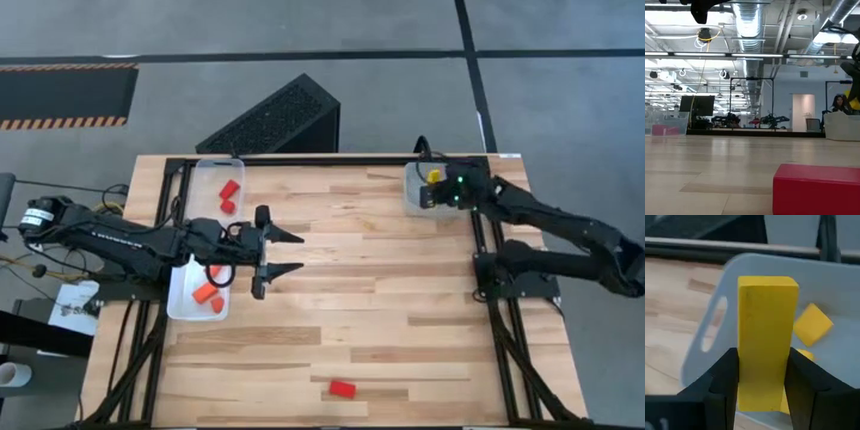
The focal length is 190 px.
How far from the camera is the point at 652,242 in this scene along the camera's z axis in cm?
31.6

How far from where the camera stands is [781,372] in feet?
0.304

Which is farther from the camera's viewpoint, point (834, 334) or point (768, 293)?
point (834, 334)

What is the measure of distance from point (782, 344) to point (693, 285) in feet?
0.757

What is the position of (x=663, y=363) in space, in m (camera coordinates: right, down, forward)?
(-0.118, 0.054, 0.245)

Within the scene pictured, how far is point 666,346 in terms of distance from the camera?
0.254 m

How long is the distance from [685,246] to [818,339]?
0.803 ft

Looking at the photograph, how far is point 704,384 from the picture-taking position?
0.209ft

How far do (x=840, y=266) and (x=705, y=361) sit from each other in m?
0.143

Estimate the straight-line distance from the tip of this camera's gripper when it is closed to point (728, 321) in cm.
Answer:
9.7

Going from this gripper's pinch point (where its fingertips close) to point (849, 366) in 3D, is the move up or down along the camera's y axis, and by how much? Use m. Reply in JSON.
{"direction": "down", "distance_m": 0.025}

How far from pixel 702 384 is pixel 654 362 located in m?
0.219

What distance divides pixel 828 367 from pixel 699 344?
134mm

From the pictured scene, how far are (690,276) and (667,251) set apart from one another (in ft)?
0.212

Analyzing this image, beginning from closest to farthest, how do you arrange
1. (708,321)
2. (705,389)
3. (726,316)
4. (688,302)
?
1. (705,389)
2. (708,321)
3. (726,316)
4. (688,302)

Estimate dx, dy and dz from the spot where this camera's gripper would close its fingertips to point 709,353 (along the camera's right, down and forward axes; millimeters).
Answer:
(-41, 8, 62)

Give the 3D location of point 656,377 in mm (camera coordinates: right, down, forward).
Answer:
(-125, 71, 239)

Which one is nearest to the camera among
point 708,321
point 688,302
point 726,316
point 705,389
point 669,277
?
point 705,389

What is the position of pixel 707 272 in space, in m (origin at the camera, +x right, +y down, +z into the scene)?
(-0.069, -0.076, 0.292)

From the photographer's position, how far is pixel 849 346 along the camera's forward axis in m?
0.212

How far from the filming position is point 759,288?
0.261 ft

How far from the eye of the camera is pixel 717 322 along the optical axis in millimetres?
255

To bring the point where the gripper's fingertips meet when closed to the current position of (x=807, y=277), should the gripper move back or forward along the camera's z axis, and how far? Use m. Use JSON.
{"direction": "forward", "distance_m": 0.083}

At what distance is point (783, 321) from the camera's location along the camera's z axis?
0.087 m

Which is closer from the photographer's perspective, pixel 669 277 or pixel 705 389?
pixel 705 389

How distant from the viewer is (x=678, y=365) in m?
0.240

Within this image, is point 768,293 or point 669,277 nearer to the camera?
point 768,293
